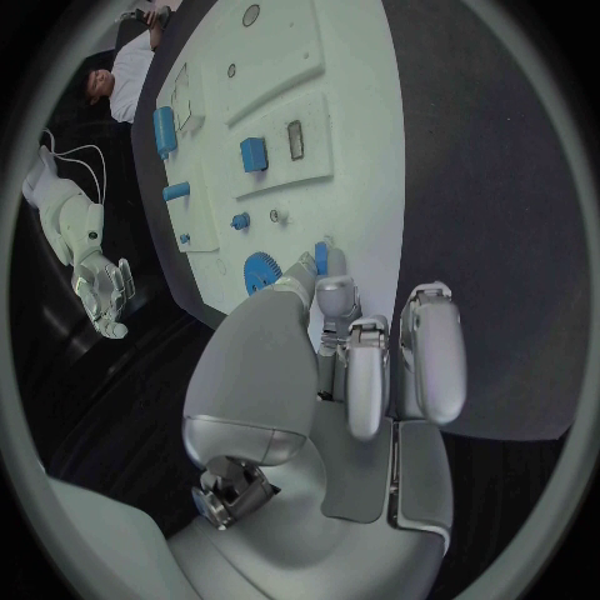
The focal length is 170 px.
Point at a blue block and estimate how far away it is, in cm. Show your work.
Pixel: (253, 149)
Opposite edges: (251, 137), (256, 171)
Size in the image = sqrt((256 - 251)^2 + (171 - 137)^2) = 34 px
Physical size ≈ 2.4 cm
Distance = focal length * physical size / size in the image = 170 * 2.4 / 34 = 12.0 cm
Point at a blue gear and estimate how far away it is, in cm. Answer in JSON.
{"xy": [261, 269], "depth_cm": 17.5}
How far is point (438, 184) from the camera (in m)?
0.081
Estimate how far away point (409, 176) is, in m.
0.089
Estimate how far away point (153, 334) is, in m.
0.959
